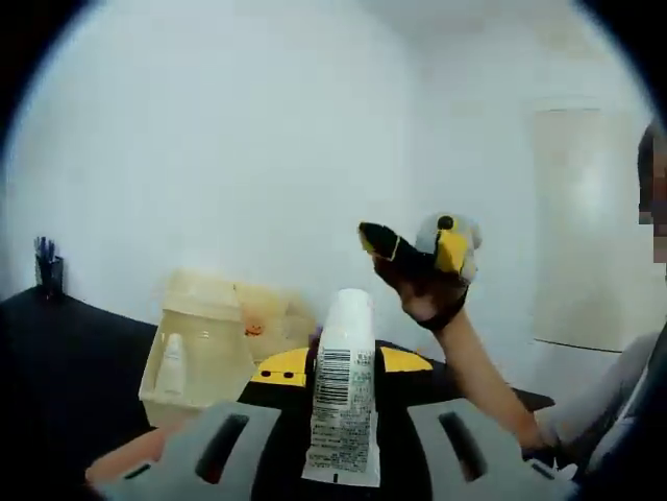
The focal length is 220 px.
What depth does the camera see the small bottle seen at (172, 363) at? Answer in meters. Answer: around 0.185 m
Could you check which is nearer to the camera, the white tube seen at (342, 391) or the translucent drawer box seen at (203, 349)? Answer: the white tube
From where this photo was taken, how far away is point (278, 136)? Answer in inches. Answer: around 20.3 in
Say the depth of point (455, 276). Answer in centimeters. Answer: around 22.6 cm
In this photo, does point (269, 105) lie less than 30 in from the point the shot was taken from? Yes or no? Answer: yes
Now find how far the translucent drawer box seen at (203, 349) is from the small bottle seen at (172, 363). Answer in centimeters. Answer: around 8.0 cm
